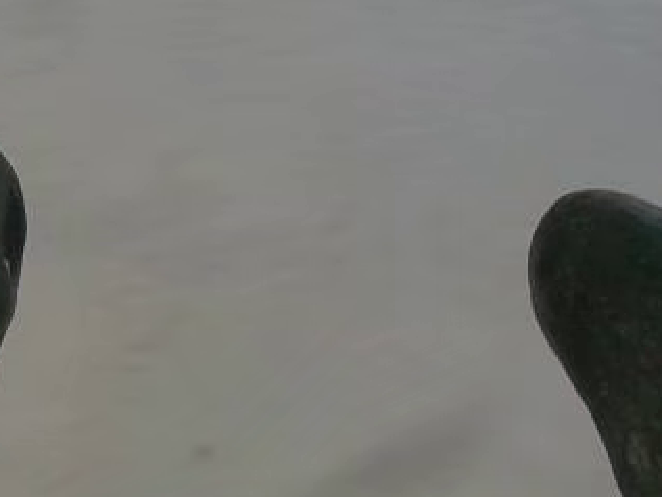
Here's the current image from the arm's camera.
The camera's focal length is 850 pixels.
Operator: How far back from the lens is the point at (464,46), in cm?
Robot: Estimated at 32.3 centimetres.
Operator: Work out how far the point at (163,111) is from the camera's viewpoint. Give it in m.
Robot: Depth: 0.341 metres.
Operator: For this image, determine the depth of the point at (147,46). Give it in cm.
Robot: Looks like 32.0 centimetres.
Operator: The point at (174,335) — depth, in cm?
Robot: I'd estimate 43.4 centimetres.
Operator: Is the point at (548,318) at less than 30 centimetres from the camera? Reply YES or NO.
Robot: YES
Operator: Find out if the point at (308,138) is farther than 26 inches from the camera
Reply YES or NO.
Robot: NO
